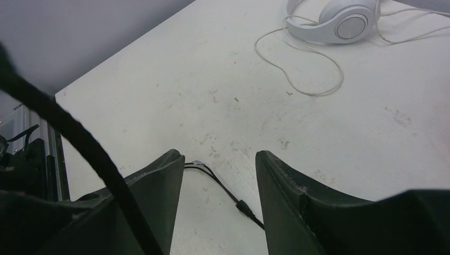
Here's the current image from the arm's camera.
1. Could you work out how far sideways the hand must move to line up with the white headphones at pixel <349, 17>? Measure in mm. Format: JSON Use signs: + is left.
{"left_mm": -203}
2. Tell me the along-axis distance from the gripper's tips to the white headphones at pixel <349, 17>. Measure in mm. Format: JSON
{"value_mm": 282}
